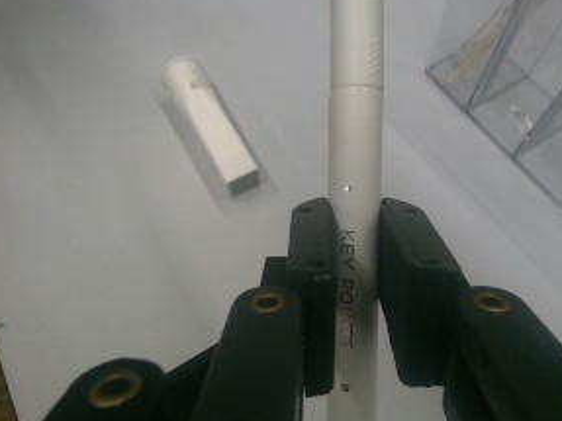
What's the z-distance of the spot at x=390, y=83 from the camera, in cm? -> around 27.5 centimetres
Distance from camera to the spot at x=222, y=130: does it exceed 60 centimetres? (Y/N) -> N
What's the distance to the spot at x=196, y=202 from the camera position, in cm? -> around 24.0 centimetres
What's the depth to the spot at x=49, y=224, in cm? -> around 23.6 centimetres
